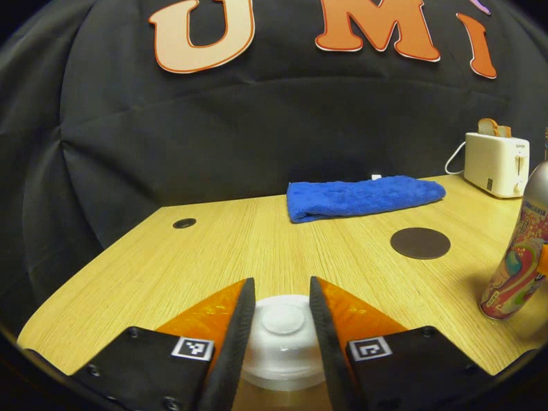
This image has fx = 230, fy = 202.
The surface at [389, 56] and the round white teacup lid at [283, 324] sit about 61.4 centimeters from each other.
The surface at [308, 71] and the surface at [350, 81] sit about 10.2 centimeters from each other.
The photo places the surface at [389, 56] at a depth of 36.6 centimeters.
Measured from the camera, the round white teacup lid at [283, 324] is 12.0 centimeters away.
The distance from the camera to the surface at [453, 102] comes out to 39.4 centimeters.
